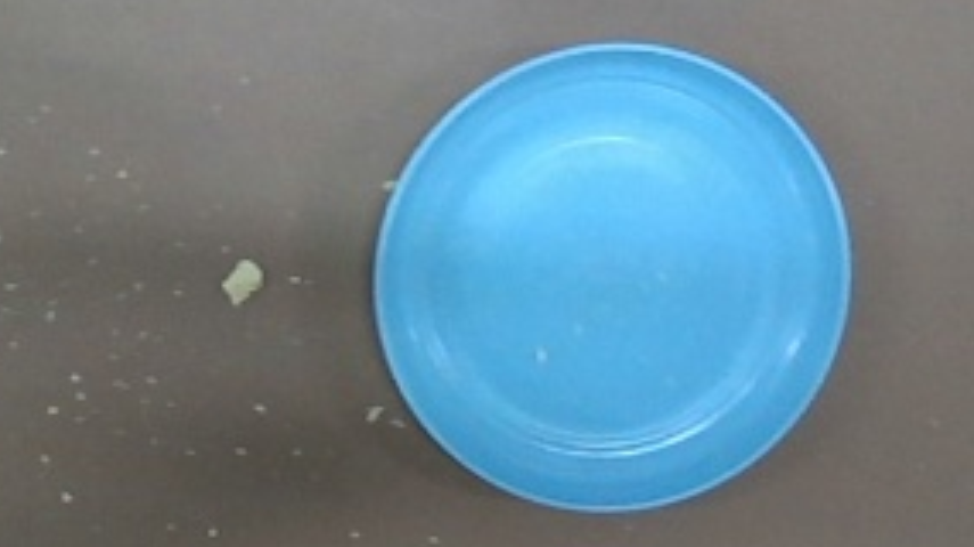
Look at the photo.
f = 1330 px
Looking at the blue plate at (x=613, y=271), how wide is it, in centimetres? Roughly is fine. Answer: About 20 cm across.
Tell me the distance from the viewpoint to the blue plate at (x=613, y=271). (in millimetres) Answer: The depth is 571 mm.
